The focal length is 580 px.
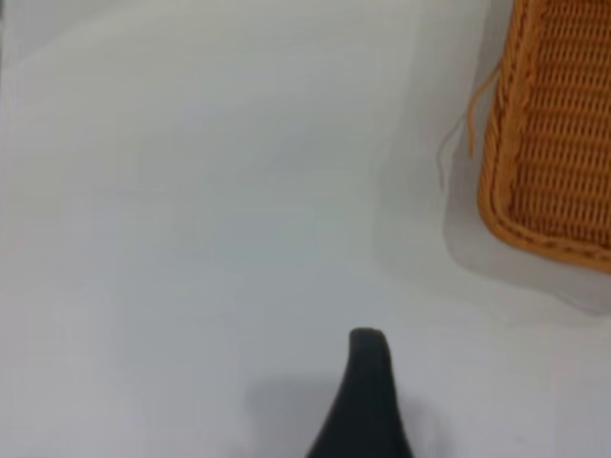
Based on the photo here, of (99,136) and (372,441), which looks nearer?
(372,441)

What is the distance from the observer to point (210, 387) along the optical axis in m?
0.475

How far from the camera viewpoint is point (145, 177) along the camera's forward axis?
0.532 meters

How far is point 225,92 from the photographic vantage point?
55.0cm

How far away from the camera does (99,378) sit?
0.485 meters

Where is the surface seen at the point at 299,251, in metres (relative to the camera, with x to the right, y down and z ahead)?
(-0.011, 0.013, 0.501)

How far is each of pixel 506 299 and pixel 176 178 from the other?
0.994 feet

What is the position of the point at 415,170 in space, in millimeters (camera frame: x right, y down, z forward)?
(91, -58, 514)

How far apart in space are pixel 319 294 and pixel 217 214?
116mm

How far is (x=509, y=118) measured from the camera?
0.423m

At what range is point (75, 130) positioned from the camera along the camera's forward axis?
0.551m

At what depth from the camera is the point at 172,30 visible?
0.573 m

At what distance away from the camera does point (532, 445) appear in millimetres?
443

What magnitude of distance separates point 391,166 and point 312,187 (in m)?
0.072

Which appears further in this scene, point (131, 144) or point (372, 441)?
point (131, 144)

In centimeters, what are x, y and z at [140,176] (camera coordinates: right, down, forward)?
(-15.5, -5.5, 53.3)

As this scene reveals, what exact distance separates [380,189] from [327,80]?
0.118 metres

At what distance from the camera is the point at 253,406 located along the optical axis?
1.536 feet

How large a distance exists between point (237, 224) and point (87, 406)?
0.192 metres

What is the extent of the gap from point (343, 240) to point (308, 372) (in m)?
0.114

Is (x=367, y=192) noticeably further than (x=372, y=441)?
Yes
